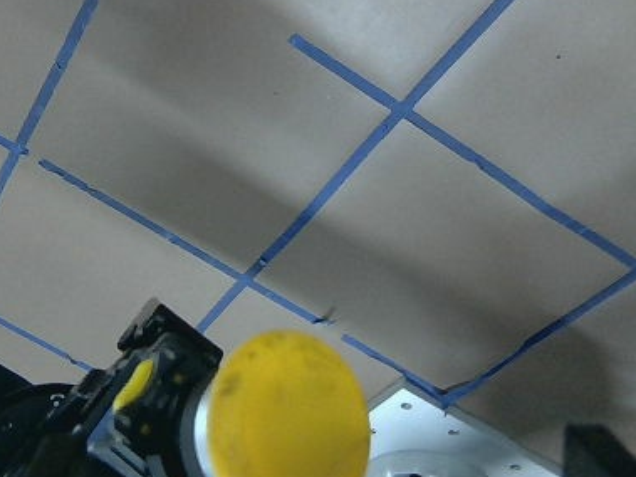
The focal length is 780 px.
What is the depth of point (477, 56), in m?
0.559
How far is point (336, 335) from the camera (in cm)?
76.5
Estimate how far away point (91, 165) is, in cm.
69.0
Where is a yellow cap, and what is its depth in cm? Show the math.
Location: (287, 410)
Edges: (208, 434), (368, 434)
Span in pixels = 368 − 208 = 160 px
Real span ≈ 3.7 cm
Distance = focal length × real span / span in pixels = 780 × 3.7 / 160 = 18.0 cm
